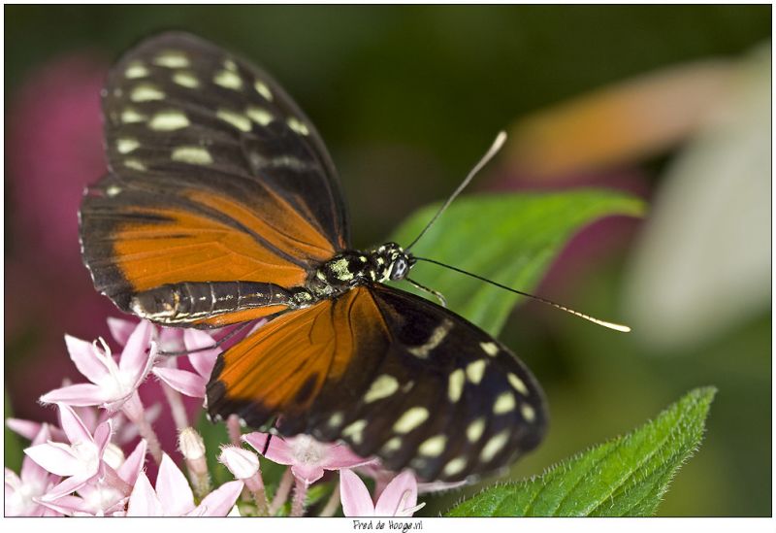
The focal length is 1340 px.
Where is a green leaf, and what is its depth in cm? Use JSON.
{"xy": [605, 473], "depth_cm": 15.0}
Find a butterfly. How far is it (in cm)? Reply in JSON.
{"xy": [289, 266], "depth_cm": 16.5}
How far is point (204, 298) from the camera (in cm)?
15.4
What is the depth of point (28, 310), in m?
0.224
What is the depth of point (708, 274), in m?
0.221
